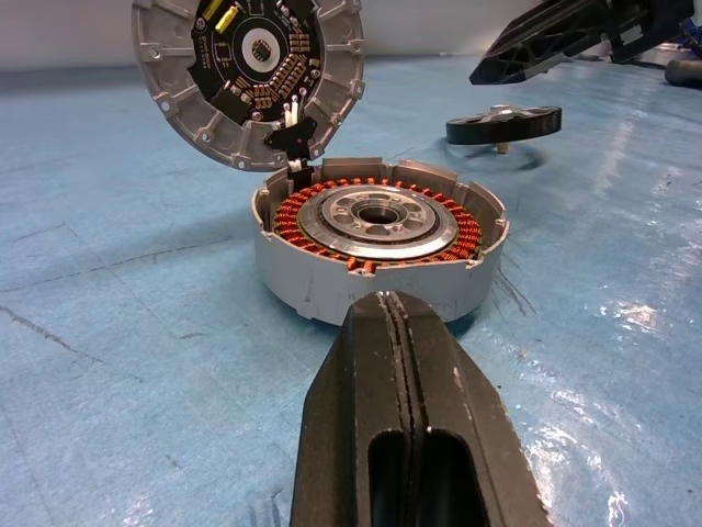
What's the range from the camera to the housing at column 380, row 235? 6.2 inches
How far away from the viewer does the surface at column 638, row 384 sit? 5.7 inches
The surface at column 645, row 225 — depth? 9.8 inches
